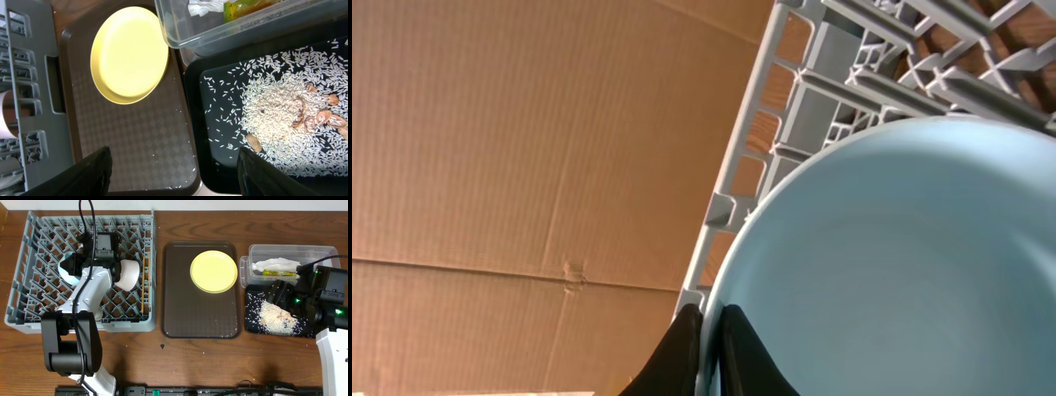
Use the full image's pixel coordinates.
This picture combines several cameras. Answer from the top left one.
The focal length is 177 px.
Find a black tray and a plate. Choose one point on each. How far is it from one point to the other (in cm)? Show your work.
Black tray: pixel (217, 150), depth ≈ 27.5 cm
Plate: pixel (129, 54), depth ≈ 35.2 cm
Offset in the image plane ≈ 23.0 cm
Depth offset = 35.2 − 27.5 = 7.7 cm
Straight-line distance = √(offset in the image plane² + depth offset²) = √(23.0² + 7.7²) = 24.3 cm
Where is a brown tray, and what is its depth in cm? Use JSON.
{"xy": [136, 141], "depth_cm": 34.3}
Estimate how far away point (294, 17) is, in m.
0.194
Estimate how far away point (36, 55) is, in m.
0.415
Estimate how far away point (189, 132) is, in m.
0.296
